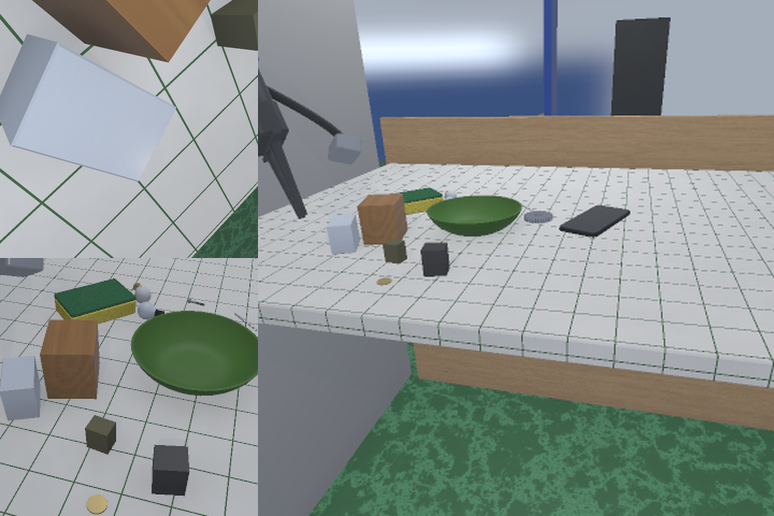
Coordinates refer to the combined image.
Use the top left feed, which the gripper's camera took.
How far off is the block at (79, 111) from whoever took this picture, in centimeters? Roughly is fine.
10 cm

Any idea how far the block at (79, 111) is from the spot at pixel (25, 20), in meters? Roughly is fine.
0.05 m

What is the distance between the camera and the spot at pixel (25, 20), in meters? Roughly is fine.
0.12 m

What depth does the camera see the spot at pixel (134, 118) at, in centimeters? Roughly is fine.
11 cm

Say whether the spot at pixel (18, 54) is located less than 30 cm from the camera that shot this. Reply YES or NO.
YES

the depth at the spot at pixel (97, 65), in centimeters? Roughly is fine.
9 cm

